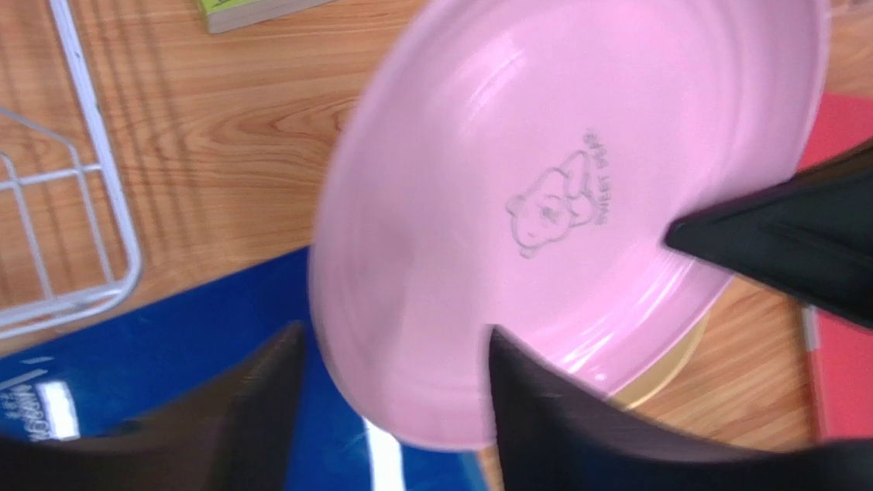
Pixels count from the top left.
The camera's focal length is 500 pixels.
From the tips of the fingers, how far is it to the pink plate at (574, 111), in cm? Leave out the unit.

9.2

